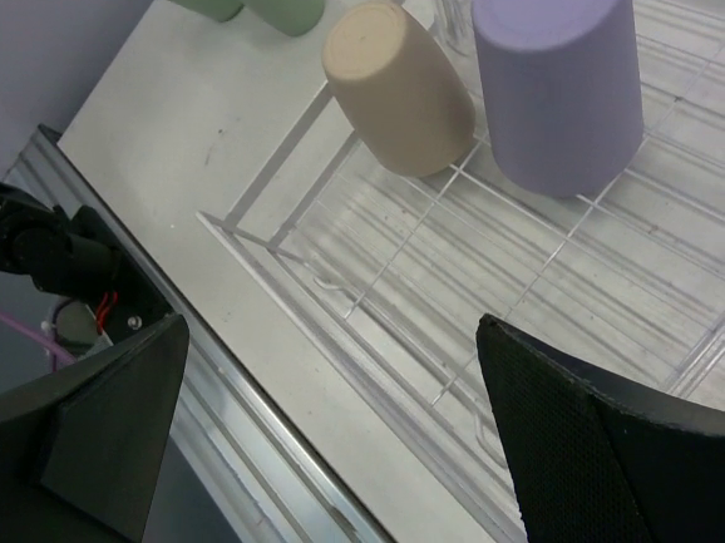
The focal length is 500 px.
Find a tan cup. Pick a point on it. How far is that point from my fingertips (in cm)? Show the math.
Where the fingertips would meet: pixel (328, 309), depth ~ 14.9 cm
Tan cup: pixel (399, 84), depth ~ 26.8 cm
Forward = object depth - fingertip depth = 26.8 - 14.9 = 11.9 cm
Right of the fingertips ~ 3.7 cm
Down from the fingertips ~ -10.8 cm
Straight-line distance = sqrt(forward**2 + right**2 + down**2) = sqrt(11.9**2 + 3.7**2 + (-10.8)**2) = 16.5 cm
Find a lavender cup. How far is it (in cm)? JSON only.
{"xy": [562, 60], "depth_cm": 19.8}
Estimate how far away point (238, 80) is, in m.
0.528
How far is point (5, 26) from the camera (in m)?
0.592
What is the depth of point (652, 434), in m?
0.065
